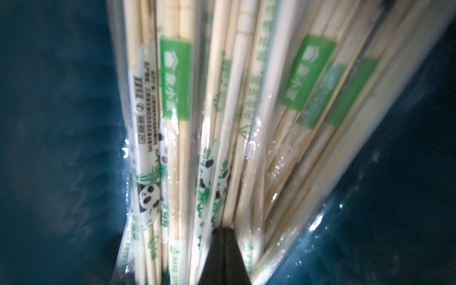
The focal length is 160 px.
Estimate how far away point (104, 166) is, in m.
0.096
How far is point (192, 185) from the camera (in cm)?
8.0
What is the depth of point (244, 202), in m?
0.080
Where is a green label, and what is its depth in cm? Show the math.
Location: (174, 49)
Edge pixels: (161, 79), (190, 79)
Size in pixels = 190 - 161 = 29 px
Actual size ≈ 1.1 cm
Depth = focal length * actual size / size in pixels = 160 * 1.1 / 29 = 6.1 cm
